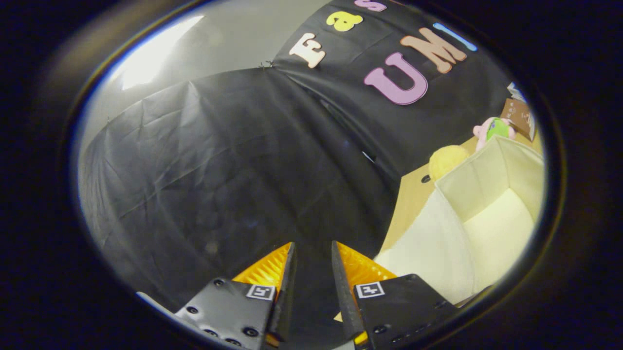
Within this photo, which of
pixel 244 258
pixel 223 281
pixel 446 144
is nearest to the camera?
pixel 223 281

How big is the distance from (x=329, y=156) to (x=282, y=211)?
1.339ft

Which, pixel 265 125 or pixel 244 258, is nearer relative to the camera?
pixel 244 258

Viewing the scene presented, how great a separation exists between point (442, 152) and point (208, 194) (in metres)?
0.869

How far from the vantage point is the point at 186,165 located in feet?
1.596

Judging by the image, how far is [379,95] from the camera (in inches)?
28.23

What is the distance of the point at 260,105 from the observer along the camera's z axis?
0.727m

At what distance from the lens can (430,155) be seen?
73.7 centimetres

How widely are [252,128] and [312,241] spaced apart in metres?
0.638

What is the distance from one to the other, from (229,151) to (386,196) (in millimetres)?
887

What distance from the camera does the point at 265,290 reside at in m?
0.061

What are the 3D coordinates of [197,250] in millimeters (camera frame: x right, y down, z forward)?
(-432, 291, 412)

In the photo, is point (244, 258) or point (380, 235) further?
point (380, 235)

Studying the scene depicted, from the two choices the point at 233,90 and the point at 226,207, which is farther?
the point at 233,90

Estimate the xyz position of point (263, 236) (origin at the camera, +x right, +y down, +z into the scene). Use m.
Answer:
(-0.191, 0.235, 0.544)

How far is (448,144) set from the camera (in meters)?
0.636

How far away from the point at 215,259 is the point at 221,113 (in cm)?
74.3

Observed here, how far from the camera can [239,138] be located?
62.6cm

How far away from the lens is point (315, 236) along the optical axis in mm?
631

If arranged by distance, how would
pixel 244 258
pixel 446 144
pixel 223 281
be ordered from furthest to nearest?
1. pixel 446 144
2. pixel 244 258
3. pixel 223 281

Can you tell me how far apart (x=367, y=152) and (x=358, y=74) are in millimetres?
569

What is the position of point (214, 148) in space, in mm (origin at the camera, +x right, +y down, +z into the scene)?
(-419, -155, 561)

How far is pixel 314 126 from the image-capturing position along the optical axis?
0.865 m
